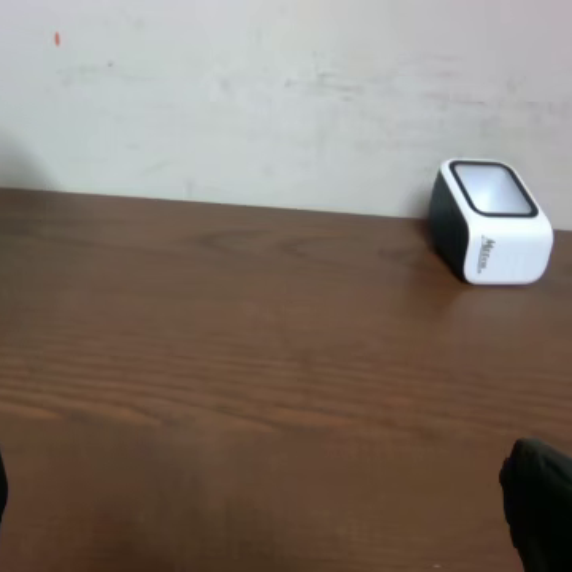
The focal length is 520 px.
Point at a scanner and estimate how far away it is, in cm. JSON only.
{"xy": [493, 220], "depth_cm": 46.4}
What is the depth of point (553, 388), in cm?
37.5
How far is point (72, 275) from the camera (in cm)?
45.5
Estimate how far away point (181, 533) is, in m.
0.257
